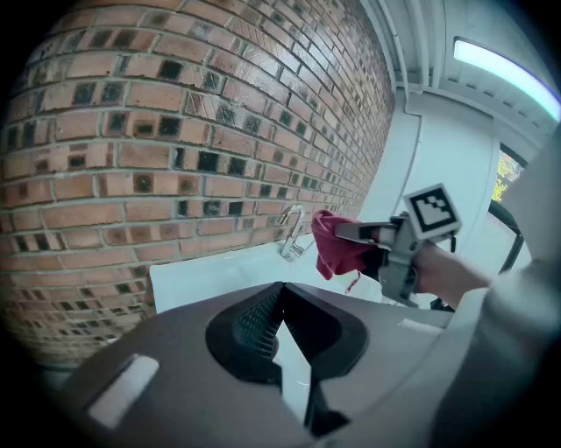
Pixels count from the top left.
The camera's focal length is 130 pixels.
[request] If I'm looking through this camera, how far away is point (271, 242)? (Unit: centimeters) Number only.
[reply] 58.7
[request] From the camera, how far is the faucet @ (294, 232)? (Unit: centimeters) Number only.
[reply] 54.5
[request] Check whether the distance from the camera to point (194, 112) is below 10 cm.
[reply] No
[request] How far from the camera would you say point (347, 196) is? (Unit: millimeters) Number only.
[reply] 975
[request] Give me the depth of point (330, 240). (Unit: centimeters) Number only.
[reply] 22.1
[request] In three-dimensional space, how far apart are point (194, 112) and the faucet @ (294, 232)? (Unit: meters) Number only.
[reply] 0.499
